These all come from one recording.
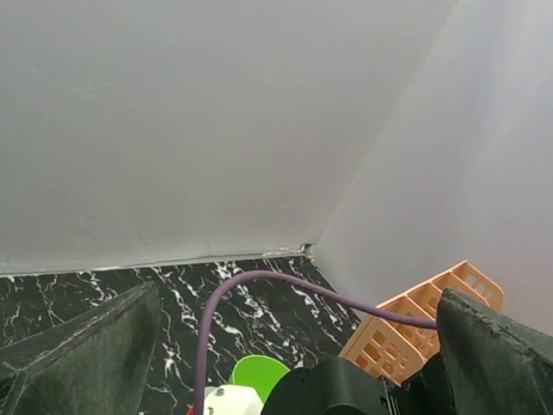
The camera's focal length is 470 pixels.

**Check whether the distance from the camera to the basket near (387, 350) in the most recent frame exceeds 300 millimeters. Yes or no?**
yes

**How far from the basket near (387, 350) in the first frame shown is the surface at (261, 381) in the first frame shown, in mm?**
150 millimeters

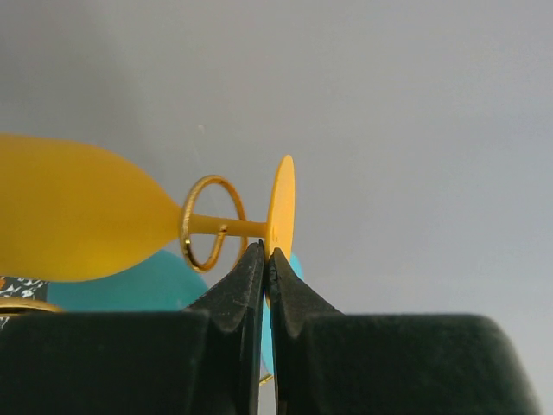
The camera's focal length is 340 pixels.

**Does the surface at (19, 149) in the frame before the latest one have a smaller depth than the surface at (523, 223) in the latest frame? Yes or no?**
no

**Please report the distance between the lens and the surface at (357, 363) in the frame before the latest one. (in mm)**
527 millimeters

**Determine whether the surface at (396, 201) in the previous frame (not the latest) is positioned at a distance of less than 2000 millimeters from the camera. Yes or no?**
yes

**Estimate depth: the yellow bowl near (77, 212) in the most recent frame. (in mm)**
148 millimeters

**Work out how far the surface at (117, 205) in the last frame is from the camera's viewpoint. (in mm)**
155 millimeters

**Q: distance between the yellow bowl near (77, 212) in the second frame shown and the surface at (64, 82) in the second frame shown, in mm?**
217 millimeters

